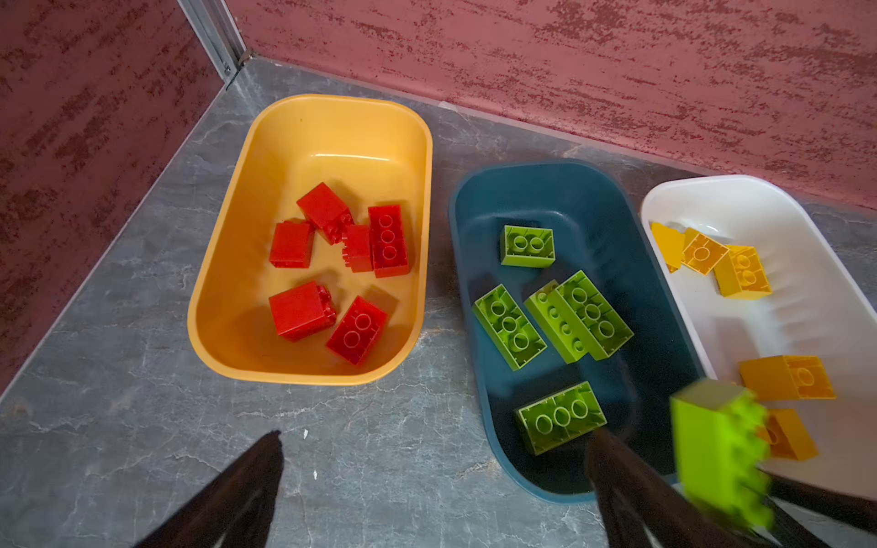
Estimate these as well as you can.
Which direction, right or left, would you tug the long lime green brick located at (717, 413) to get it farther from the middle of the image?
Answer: Right.
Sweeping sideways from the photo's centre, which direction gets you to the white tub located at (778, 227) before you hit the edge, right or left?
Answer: Right.
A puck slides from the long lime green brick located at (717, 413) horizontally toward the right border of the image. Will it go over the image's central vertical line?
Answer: No.
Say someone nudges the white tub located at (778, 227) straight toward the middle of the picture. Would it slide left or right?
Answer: Left.
